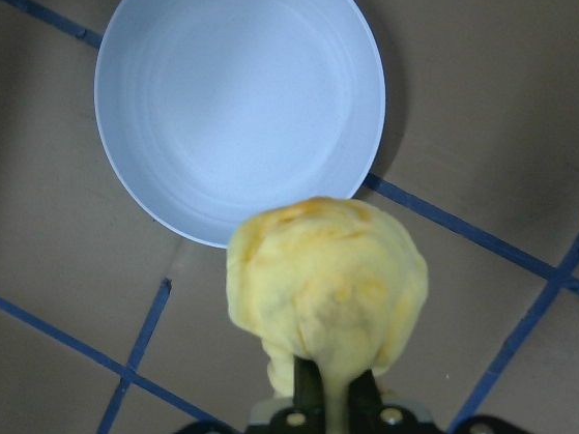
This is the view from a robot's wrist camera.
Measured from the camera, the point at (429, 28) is 30.9 centimetres away.
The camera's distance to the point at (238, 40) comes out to 33.1 centimetres.
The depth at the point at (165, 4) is 32.7 centimetres.
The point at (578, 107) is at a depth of 30.3 centimetres.
